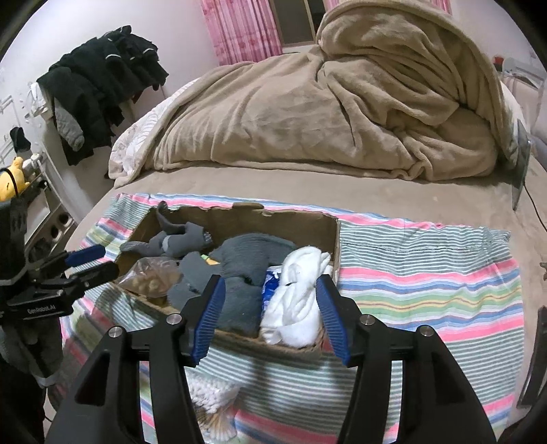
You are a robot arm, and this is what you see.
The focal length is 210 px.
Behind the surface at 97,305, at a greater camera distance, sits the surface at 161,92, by one hundred thirty centimetres.
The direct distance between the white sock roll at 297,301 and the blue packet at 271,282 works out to five centimetres.
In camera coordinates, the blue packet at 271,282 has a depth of twenty centimetres.
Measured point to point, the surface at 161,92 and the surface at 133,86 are forty-six centimetres apart.
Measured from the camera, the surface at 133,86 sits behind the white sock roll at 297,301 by ninety-five centimetres.
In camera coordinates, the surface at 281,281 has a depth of eighteen centimetres.
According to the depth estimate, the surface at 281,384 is fifteen centimetres from the camera.
